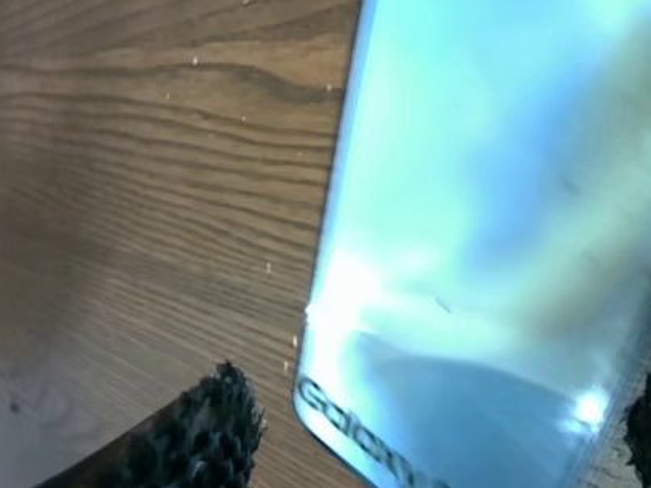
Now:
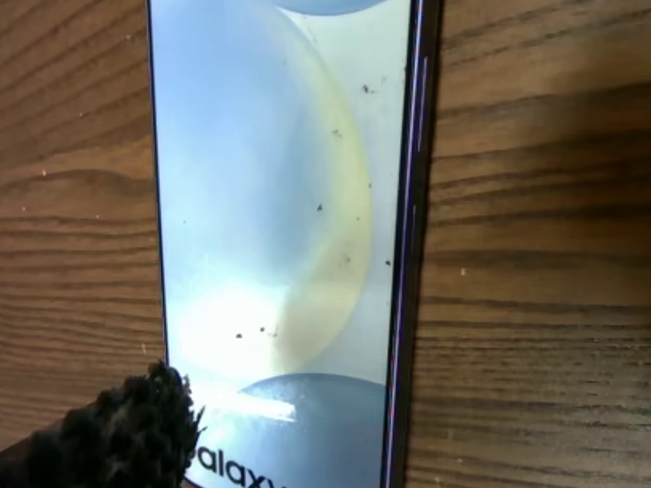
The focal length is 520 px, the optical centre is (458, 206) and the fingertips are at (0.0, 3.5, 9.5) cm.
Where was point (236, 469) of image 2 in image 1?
[366, 435]
